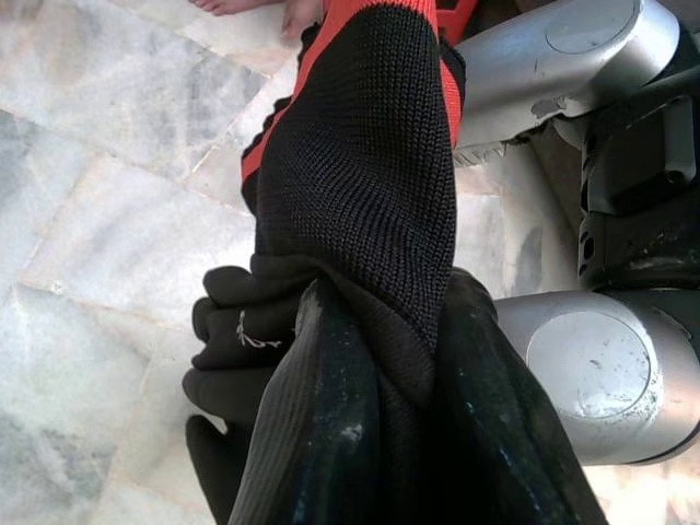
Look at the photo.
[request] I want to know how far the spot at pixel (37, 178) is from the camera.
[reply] roughly 76.5 cm
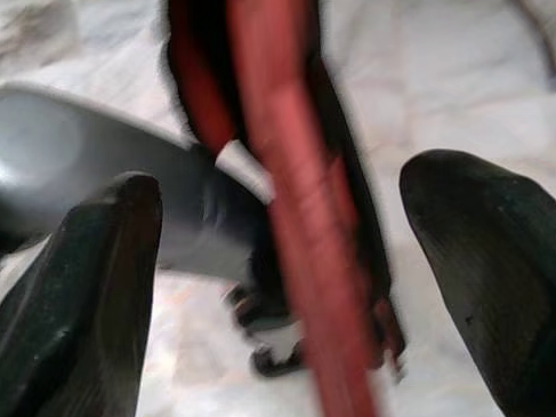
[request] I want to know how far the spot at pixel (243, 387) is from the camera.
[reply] roughly 75.1 cm
